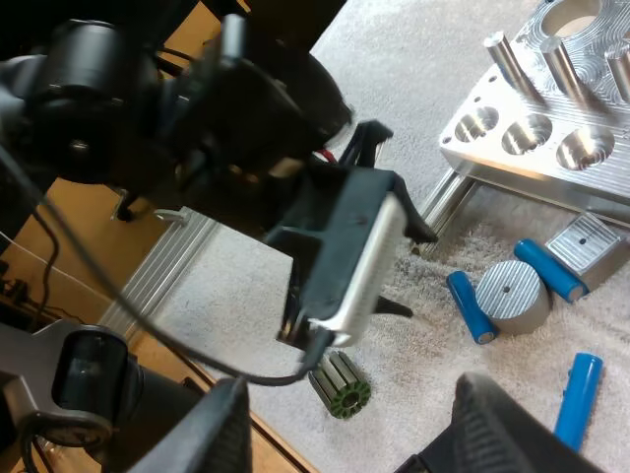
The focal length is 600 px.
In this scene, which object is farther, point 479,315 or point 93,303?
point 93,303

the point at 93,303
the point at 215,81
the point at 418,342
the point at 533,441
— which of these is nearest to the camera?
the point at 533,441

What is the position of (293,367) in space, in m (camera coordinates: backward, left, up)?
(-0.579, 0.028, -0.116)

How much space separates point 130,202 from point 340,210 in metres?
2.38

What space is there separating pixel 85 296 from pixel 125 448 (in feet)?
6.54

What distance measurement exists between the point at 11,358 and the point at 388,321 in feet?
1.03

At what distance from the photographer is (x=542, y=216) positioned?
502 millimetres

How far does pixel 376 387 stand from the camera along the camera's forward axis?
1.676 feet

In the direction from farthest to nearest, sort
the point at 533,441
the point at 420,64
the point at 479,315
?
the point at 420,64 > the point at 479,315 > the point at 533,441

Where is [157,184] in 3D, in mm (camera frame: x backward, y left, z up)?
(-348, 95, 36)

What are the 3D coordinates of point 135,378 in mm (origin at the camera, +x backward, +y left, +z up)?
(-563, 175, -123)

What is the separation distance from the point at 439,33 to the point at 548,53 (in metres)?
0.29

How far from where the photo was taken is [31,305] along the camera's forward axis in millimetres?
2633

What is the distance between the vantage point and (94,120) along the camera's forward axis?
30.1cm

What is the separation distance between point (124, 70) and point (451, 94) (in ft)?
1.39

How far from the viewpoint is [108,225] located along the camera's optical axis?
2.60 meters

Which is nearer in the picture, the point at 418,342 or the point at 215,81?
the point at 215,81

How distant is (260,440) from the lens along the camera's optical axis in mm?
558

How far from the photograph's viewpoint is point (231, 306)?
0.68 m

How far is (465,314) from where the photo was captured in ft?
1.57

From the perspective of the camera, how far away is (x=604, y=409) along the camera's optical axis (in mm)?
398

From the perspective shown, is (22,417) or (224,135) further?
(22,417)

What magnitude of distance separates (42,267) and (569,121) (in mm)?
2724
